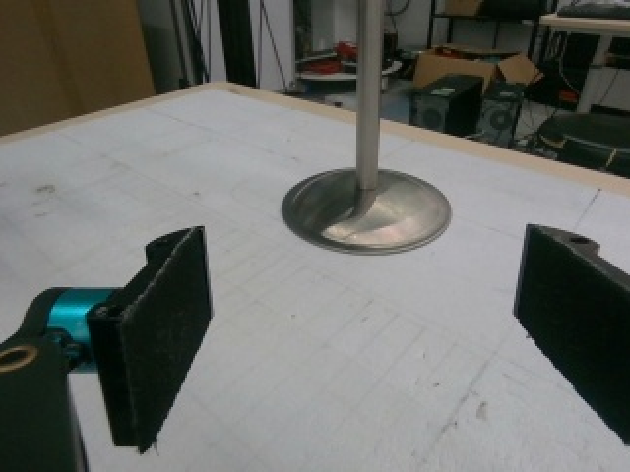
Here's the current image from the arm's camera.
Query: depth from camera for point (560, 329)
(in metres)
Result: 0.086 m
Query: Tell me the distance between point (258, 333) and point (510, 20). (in metres)
Result: 3.207 m
Query: Tell me the distance from the viewpoint to point (321, 38). (in metres)
Result: 3.142 m
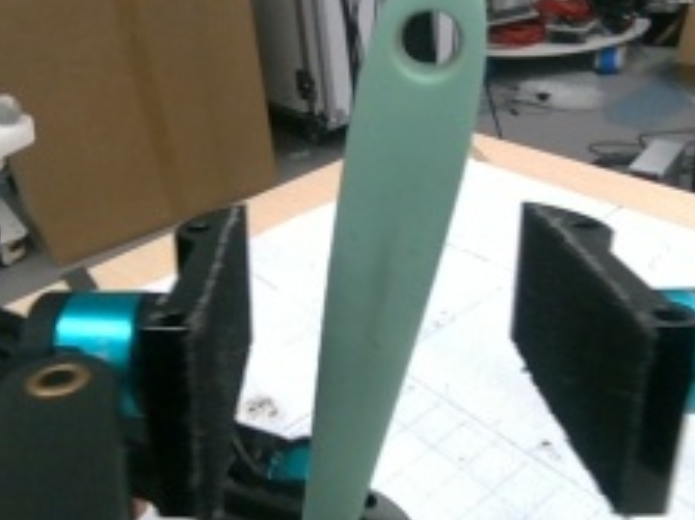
Query: depth from camera for point (331, 7)
(in metres)
Result: 2.083 m
Query: Tell me the distance between point (450, 425) and point (57, 247). (in metres)
Result: 1.757 m
Query: Tell me the distance from the viewpoint to point (652, 157). (in metres)
Result: 1.789 m
